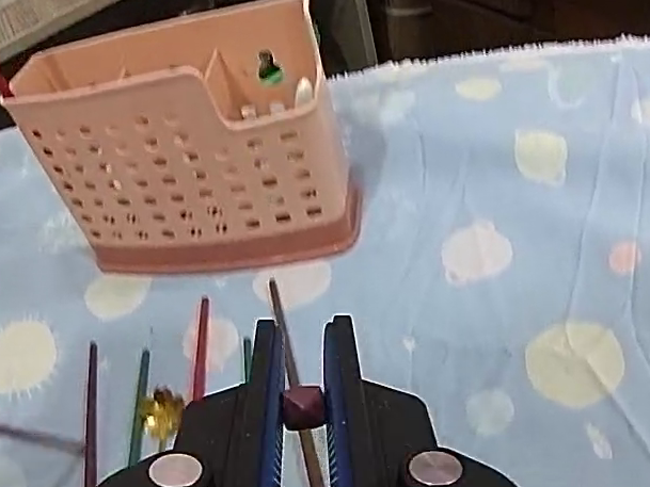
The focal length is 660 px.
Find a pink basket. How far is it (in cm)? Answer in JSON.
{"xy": [174, 158], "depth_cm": 37.0}
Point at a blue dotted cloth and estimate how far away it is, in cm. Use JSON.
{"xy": [619, 282], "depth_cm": 33.2}
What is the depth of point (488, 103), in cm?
44.9
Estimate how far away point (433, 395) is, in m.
0.32
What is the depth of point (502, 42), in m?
0.98
